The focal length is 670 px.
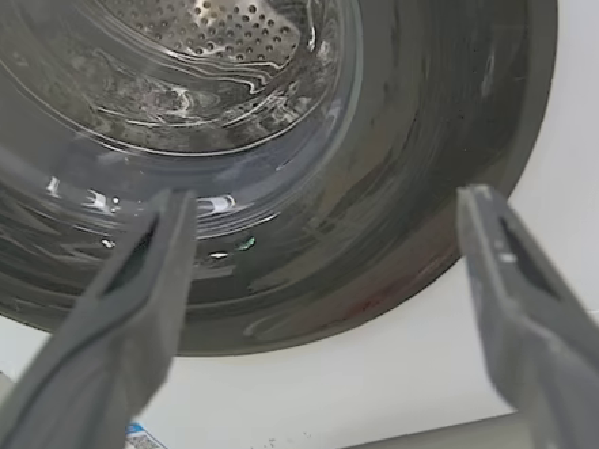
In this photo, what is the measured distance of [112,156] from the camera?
19.68 inches

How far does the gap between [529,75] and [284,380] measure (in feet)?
1.21

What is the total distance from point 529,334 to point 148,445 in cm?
67.5

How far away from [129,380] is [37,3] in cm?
40.8

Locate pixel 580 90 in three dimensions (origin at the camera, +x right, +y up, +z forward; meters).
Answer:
(0.162, 0.078, 0.379)

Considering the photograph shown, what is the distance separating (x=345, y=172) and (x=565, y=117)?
0.14 meters

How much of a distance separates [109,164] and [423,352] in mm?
290

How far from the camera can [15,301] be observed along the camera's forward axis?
0.51 meters

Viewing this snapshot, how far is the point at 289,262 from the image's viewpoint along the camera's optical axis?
0.46 m

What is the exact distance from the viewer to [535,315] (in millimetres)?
91

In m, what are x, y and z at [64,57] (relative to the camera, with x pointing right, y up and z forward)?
(-0.162, 0.116, 0.459)

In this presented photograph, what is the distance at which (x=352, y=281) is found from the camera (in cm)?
45.6

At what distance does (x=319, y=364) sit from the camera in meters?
0.58

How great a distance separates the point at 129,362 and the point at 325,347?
1.593 feet

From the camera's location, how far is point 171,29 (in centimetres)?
43.7

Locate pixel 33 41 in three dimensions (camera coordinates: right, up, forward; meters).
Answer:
(-0.181, 0.125, 0.451)

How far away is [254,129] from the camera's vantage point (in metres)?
0.47

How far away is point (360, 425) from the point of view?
0.65 meters
